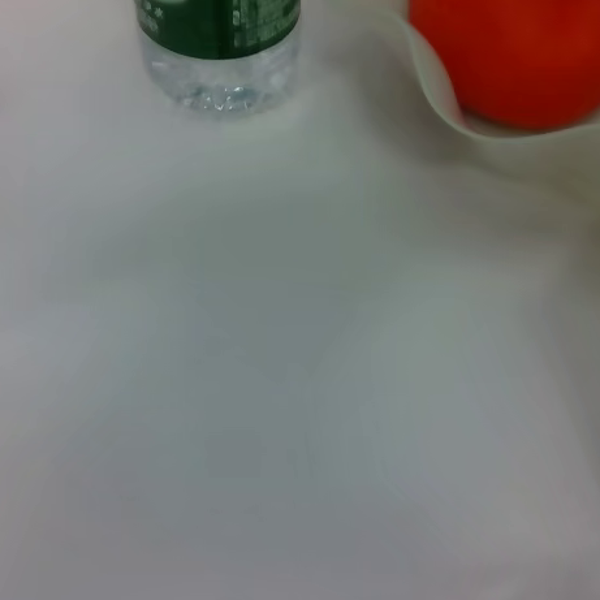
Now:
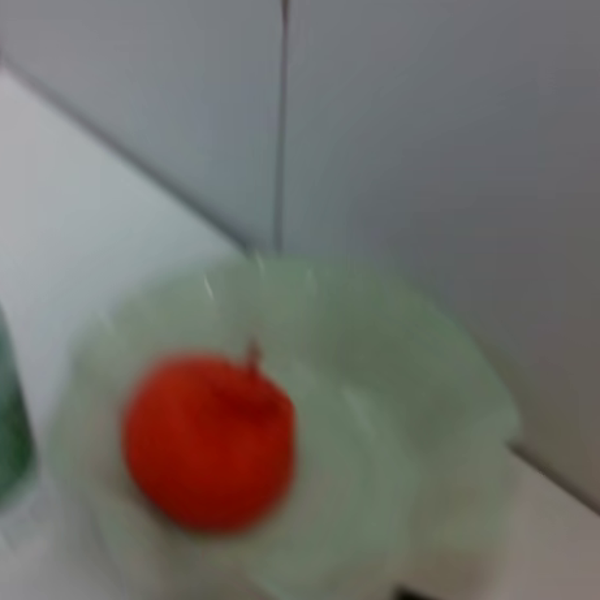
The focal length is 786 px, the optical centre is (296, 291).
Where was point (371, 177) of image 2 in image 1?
out of view
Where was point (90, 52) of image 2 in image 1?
out of view
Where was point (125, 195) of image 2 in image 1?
out of view
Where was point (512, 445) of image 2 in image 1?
out of view
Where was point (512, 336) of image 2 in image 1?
out of view
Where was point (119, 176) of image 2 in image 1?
out of view
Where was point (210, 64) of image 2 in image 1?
out of view
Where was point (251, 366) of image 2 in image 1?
out of view
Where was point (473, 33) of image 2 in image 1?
out of view
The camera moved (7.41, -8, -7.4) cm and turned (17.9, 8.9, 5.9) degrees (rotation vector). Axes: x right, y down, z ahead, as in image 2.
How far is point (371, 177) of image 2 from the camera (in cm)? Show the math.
Match in image 1: out of view, so can't triangulate
Estimated depth ≈ 43.9 cm
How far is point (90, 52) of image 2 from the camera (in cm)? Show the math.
Match in image 1: out of view, so can't triangulate
Estimated depth ≈ 62.8 cm
